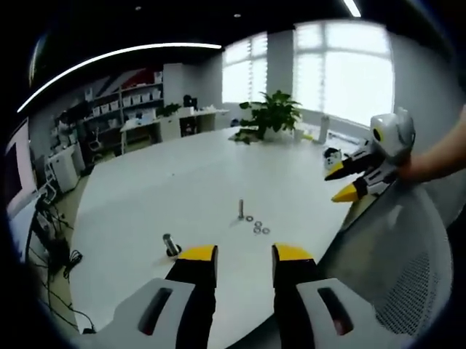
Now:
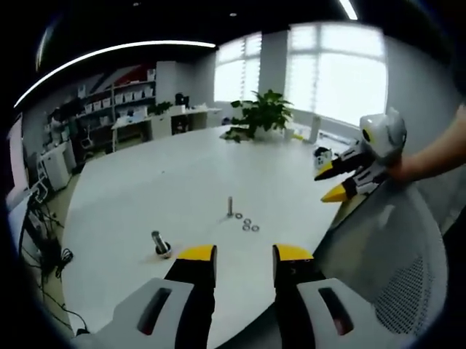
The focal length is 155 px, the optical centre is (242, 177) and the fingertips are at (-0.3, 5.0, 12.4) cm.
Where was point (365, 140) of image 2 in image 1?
[376, 140]
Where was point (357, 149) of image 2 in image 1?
[368, 149]
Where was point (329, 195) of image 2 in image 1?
[340, 194]
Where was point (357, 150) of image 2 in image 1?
[367, 151]
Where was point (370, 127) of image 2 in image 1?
[380, 126]
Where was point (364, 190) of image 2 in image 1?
[374, 189]
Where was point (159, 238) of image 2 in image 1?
[170, 241]
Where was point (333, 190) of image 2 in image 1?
[343, 190]
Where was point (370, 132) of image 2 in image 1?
[380, 131]
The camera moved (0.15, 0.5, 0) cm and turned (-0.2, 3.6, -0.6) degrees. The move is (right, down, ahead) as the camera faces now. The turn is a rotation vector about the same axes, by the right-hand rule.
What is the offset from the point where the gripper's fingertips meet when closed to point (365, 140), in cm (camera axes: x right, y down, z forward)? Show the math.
Match in image 1: (376, 140)
Lens distortion: too large to triangulate
Depth ~ 18.8 cm
Right of the camera ~ 20.2 cm
Down from the camera ~ -6.1 cm
Offset = (right, down, depth) - fingertips = (20.2, -6.1, 18.8) - (-0.3, 5.0, 12.4) = (20.5, -11.1, 6.4) cm
Is that point where the fingertips would close? no
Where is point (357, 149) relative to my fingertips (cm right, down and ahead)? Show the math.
Match in image 1: (368, 149)
Lens distortion: too large to triangulate
Depth ~ 22.9 cm
Right of the camera ~ 21.8 cm
Down from the camera ~ -5.4 cm
Offset = (right, down, depth) - fingertips = (21.8, -5.4, 22.9) - (-0.3, 5.0, 12.4) = (22.1, -10.4, 10.5) cm
Is that point where the fingertips would close? no
